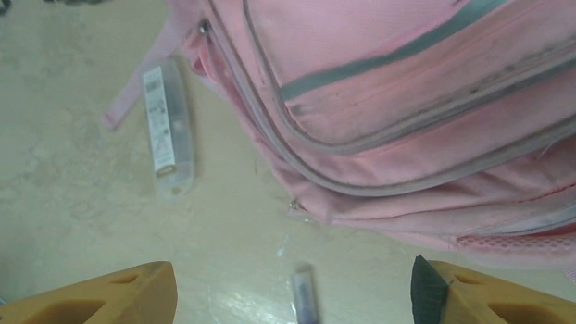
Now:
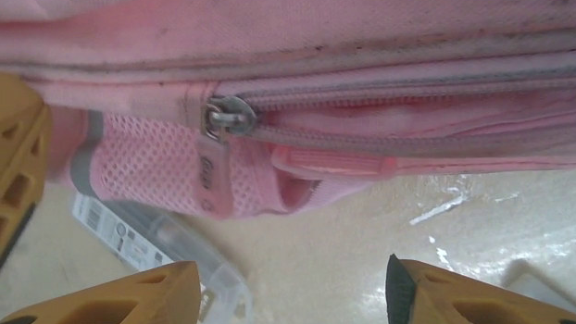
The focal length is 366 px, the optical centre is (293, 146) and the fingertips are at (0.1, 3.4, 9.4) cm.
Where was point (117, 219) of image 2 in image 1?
[162, 97]
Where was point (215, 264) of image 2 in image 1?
[187, 157]
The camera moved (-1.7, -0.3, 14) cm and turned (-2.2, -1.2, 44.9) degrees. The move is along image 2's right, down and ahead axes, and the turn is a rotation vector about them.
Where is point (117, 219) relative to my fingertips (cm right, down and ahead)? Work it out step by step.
In image 1: (162, 97)
Lens distortion: small
Corrected for the turn = (162, 97) rotated by (2.2, 1.2, -44.9) degrees = (168, 188)
Parallax in x = 168 - 117 = 51 px
Pixels from centre = 168 - 293 = -125 px
Depth = (focal length · move right - pixels from centre · move ahead) / parallax = (366 · (-1.7) - (-125) · 14) / 51 = (-622.2 - (-1750)) / 51 = 1127.8 / 51 = 22.1 cm
Right of the camera = (x - centre x) · depth / focal length = (117 - 293) · 22.1 / 366 = -10.6 cm
Down from the camera = (y - centre y) · depth / focal length = (219 - 146) · 22.1 / 366 = 4.4 cm
Offset = (right, down, depth) - fingertips = (-10.6, 4.4, 22.1) - (0.1, 3.4, 9.4) = (-10.7, 1.0, 12.7) cm
Between the fingers? no
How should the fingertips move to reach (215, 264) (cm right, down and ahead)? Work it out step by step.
In image 1: (187, 157)
Lens distortion: small
Corrected for the turn = (187, 157) rotated by (2.2, 1.2, -44.9) degrees = (228, 212)
Parallax in y = 212 - 264 = -52 px
Pixels from centre = 212 - 146 = 66 px
Depth = (focal length · move down - pixels from centre · move ahead) / parallax = (366 · (-0.3) - 66 · 14) / (-52) = (-109.8 - 924) / (-52) = -1033.8 / (-52) = 19.9 cm
Right of the camera = (x - centre x) · depth / focal length = (215 - 293) · 19.9 / 366 = -4.2 cm
Down from the camera = (y - centre y) · depth / focal length = (264 - 146) · 19.9 / 366 = 6.4 cm
Offset = (right, down, depth) - fingertips = (-4.2, 6.4, 19.9) - (0.1, 3.4, 9.4) = (-4.3, 3.0, 10.5) cm
Between the fingers? no
